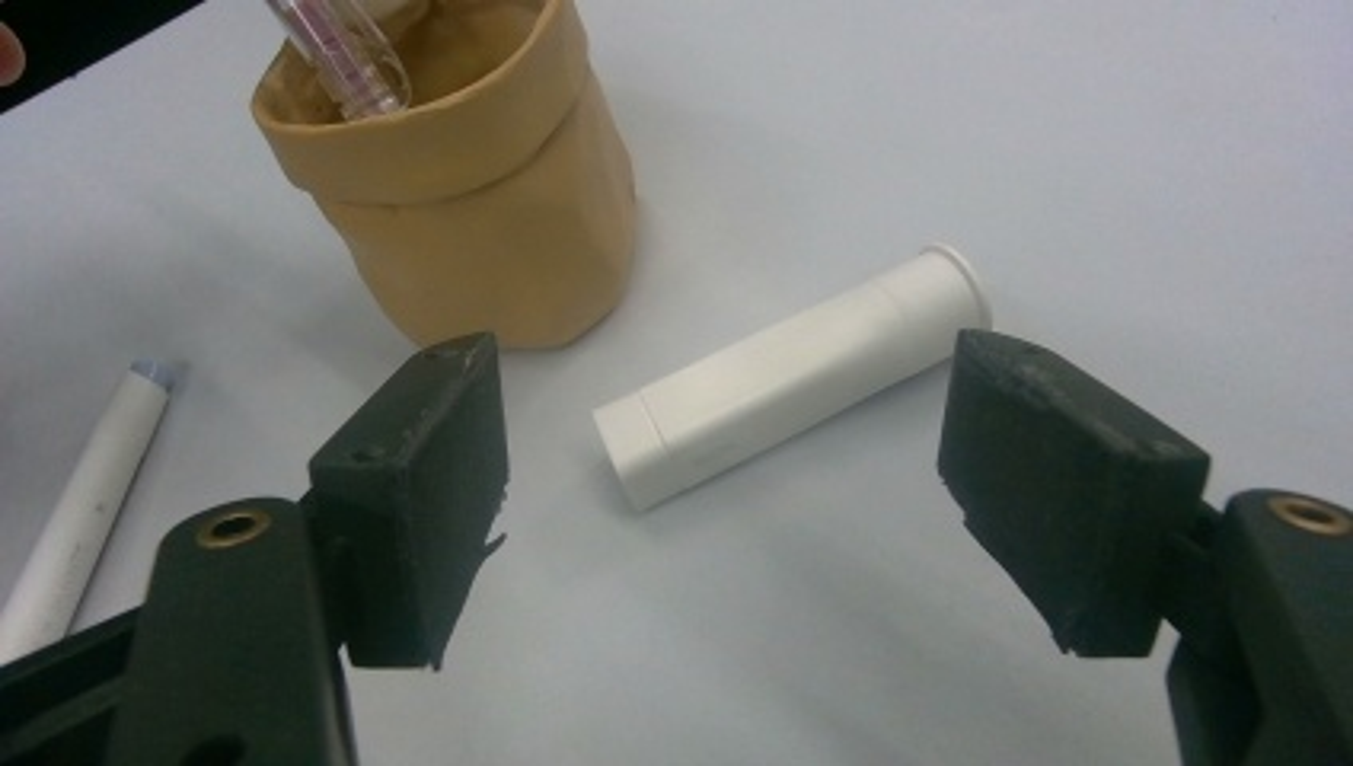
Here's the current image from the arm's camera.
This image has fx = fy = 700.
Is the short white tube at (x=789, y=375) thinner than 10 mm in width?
no
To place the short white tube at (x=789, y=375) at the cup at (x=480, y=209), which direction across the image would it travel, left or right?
left
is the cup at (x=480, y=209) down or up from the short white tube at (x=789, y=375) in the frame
up
